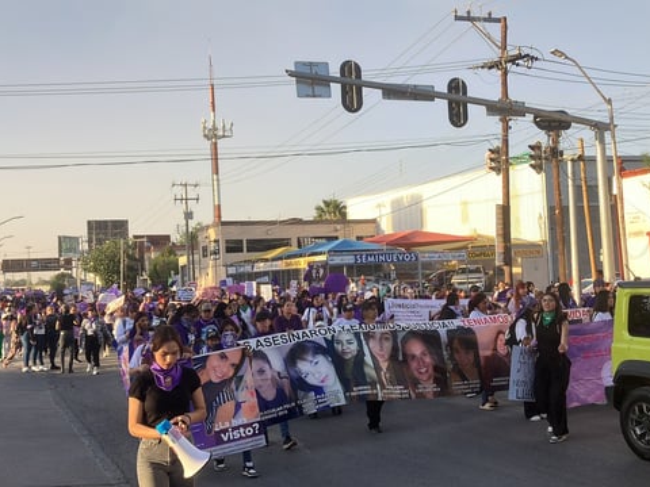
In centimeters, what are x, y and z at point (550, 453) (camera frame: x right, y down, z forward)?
(239, 223, 770)

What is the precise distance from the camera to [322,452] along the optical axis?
8.34 meters

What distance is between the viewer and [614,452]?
7604 millimetres

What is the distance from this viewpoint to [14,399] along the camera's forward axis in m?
13.3

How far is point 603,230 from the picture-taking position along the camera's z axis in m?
17.3

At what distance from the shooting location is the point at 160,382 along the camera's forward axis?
4.58m

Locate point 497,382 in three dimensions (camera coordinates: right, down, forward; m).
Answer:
(2.47, 1.98, 10.38)

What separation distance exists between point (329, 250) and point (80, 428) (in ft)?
70.9

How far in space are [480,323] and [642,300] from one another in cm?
335

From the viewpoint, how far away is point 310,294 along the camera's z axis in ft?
65.7

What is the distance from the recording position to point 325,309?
51.2 ft

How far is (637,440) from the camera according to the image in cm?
727

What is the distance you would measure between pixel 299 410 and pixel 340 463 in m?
1.17

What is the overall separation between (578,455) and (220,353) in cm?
400

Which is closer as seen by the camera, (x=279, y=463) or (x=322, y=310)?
(x=279, y=463)

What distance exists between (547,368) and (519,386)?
127 cm

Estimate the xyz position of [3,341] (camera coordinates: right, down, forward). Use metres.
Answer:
(-9.79, 2.99, 22.49)

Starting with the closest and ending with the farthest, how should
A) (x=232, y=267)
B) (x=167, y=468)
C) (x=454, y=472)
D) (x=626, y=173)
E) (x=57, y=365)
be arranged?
(x=167, y=468) < (x=454, y=472) < (x=57, y=365) < (x=626, y=173) < (x=232, y=267)

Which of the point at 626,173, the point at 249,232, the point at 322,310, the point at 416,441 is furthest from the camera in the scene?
the point at 249,232

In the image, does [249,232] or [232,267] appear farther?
[249,232]

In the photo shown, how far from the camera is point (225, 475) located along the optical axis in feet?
25.1

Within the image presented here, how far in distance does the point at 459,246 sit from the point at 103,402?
115ft

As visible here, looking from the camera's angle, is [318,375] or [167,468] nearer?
[167,468]
